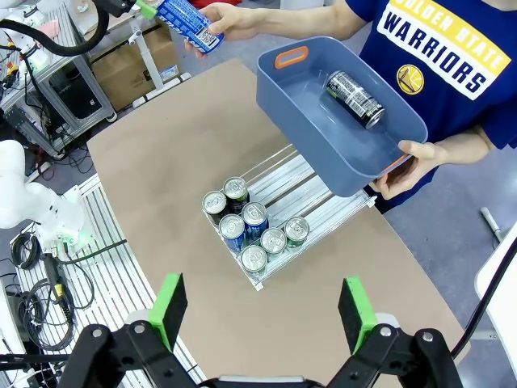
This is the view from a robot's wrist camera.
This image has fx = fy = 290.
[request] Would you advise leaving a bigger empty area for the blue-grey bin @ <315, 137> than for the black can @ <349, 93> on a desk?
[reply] yes
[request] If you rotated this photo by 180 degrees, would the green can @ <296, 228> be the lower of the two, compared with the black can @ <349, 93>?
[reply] no
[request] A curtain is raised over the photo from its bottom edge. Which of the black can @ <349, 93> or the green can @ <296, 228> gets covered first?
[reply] the green can
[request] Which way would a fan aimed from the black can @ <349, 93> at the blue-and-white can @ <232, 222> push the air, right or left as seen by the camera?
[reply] left
